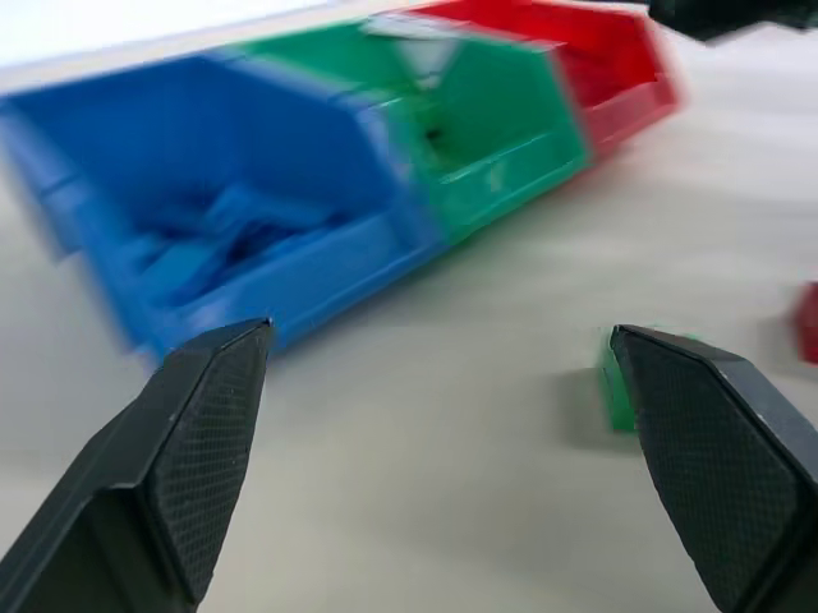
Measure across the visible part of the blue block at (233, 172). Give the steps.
True span ≈ 11.6 cm
Edges: (86, 255), (360, 101)
Span in the image = √((360 − 86)² + (255 − 101)²) = 314 px
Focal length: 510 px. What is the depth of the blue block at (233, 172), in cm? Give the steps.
Distance = focal length × true span / span in the image = 510 × 11.6 / 314 = 18.8 cm
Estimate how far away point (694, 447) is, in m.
0.074
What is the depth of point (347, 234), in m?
0.192
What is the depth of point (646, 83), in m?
0.324
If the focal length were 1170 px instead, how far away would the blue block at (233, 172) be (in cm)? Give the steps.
Distance = focal length × true span / span in the image = 1170 × 11.6 / 314 = 43.2 cm
